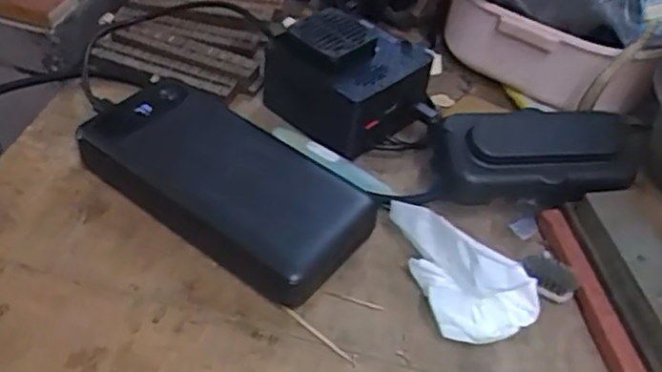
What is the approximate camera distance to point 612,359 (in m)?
0.306

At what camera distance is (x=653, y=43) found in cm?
38.7

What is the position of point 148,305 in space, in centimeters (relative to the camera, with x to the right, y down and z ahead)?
(-8.6, 5.6, 31.2)

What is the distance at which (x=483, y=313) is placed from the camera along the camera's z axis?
0.303 m

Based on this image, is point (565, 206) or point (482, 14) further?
point (482, 14)

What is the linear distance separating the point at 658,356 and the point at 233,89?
0.276 metres

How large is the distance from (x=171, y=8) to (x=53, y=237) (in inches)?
7.97

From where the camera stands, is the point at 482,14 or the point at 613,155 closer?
the point at 613,155

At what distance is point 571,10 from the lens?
415 mm

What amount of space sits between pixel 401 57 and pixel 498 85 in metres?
0.092

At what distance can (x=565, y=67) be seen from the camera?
0.407 metres

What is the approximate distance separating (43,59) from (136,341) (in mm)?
345

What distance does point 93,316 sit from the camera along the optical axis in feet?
1.005

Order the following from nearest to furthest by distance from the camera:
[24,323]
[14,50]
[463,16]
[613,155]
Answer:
[24,323]
[613,155]
[463,16]
[14,50]

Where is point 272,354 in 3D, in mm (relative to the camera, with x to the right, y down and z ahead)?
(-27, 76, 301)

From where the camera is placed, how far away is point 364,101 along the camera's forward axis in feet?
1.186

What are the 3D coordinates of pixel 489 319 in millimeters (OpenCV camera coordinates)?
(72, 61, 303)

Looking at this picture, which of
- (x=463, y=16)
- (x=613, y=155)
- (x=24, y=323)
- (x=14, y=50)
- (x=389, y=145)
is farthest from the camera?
(x=14, y=50)

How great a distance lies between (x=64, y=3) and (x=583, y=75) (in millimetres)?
409

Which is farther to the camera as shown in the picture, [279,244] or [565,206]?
[565,206]

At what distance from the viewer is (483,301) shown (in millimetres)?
307

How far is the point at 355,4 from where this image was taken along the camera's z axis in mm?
438
